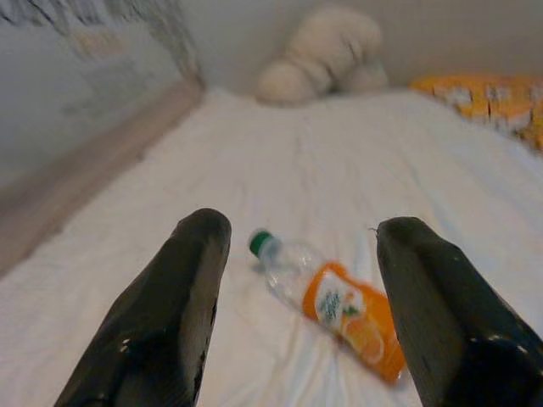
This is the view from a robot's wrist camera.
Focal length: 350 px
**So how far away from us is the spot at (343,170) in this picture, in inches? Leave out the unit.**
23.8

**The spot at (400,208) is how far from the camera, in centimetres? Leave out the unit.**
48.8

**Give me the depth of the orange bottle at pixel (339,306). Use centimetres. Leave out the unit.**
28.7

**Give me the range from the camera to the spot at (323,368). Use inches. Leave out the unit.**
10.8

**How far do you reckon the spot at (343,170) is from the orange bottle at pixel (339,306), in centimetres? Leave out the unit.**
35.6

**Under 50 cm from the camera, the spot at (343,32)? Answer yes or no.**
No

